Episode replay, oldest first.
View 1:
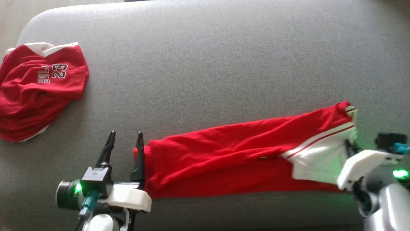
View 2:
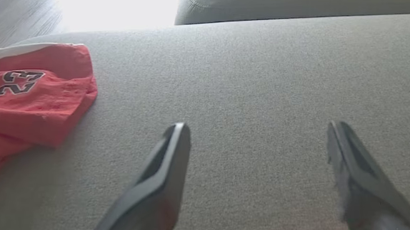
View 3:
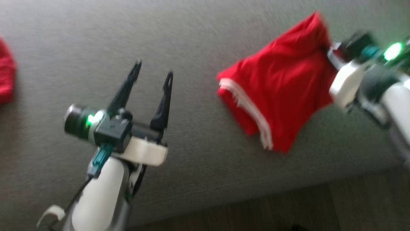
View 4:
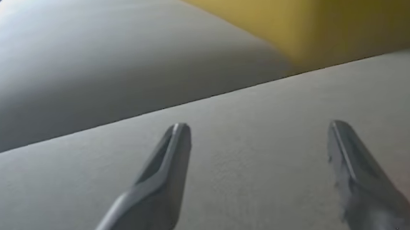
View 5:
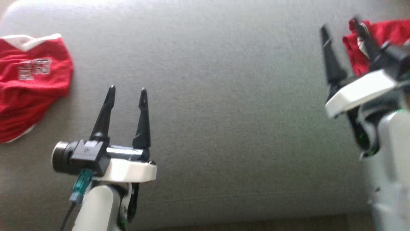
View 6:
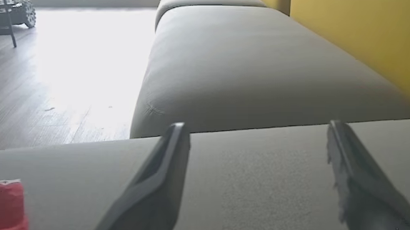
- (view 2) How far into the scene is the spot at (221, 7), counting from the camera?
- Approximately 622 mm.
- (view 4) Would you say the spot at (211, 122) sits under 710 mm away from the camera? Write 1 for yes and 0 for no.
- 1
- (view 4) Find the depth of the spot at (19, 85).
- It's about 561 mm away.
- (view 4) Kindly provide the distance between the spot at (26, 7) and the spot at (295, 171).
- About 991 mm apart.
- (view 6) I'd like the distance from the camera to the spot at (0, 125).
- Maybe 1319 mm.
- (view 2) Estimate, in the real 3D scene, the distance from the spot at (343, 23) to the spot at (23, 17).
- Roughly 1421 mm in a straight line.
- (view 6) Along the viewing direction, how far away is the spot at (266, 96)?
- The depth is 659 mm.
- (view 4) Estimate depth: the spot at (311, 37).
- Around 643 mm.
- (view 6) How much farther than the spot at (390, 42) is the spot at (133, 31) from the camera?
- Something like 1718 mm.
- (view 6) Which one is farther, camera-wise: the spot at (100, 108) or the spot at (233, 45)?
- The spot at (100, 108) is deeper.
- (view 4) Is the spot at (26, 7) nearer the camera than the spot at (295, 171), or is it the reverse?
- The spot at (295, 171) is closer to the camera.
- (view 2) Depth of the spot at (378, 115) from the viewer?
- The camera is 264 mm from the spot at (378, 115).
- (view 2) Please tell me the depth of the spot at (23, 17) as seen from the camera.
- Roughly 1473 mm from the viewpoint.
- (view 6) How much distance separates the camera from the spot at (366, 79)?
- It's roughly 704 mm from the lens.
